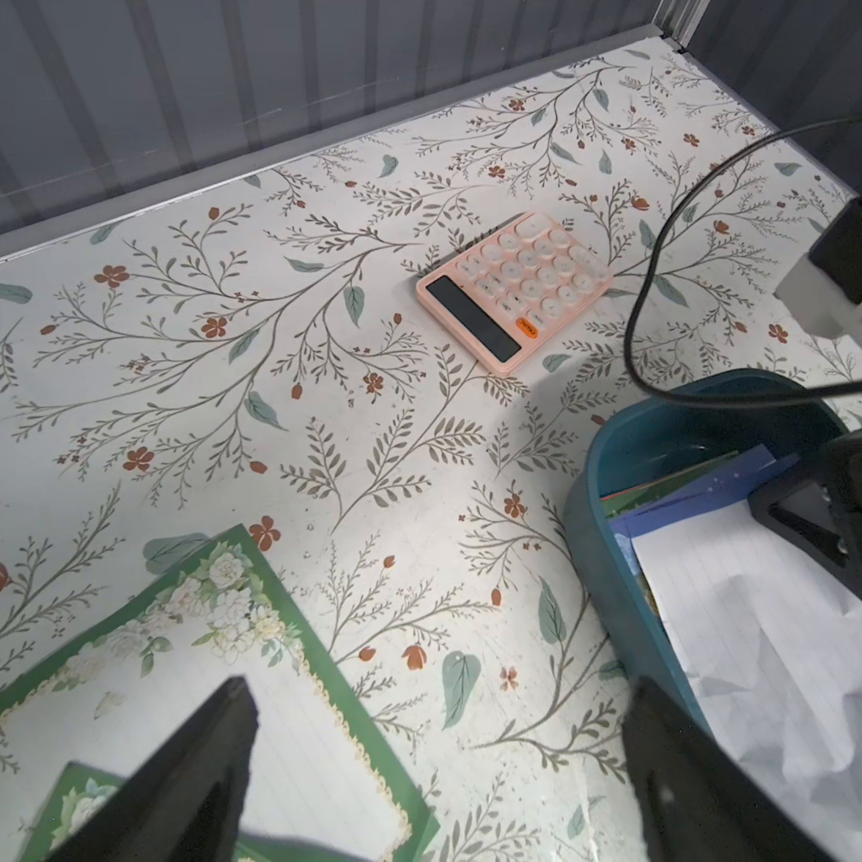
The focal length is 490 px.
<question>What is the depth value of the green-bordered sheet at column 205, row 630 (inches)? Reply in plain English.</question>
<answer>Somewhere near 9.5 inches.</answer>
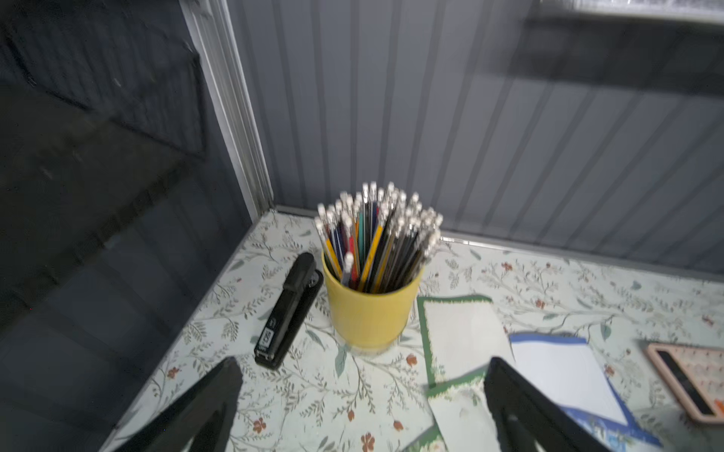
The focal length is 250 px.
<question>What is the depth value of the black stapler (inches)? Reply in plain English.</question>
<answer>Somewhere near 13.6 inches.</answer>
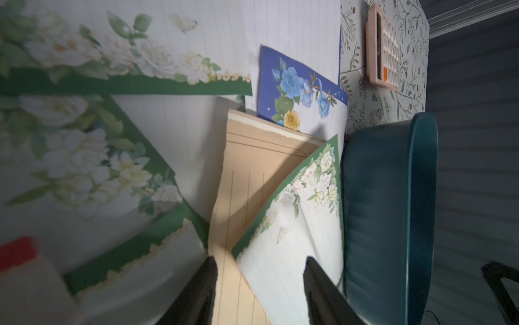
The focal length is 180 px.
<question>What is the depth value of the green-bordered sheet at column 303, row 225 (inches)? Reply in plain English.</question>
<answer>Somewhere near 5.7 inches.</answer>
